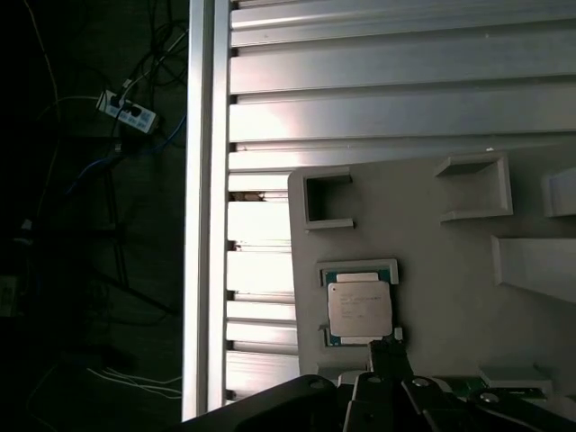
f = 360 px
Q: I need to know: is the spot at pixel x=244, y=410 nearer the camera than the cpu at pixel x=359, y=309 is?
A: Yes.
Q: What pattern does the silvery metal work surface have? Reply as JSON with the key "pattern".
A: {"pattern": "parallel grooves"}
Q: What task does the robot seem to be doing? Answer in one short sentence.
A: It seems to be picking up or placing a computer chip in a grey fixture.
Q: How far do you reckon the spot at pixel x=337, y=180 is from the cpu at pixel x=359, y=309, in centimetres?
A: 9.0 cm.
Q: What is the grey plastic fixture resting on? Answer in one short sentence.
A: The grey fixture is resting on a silvery metal surface.
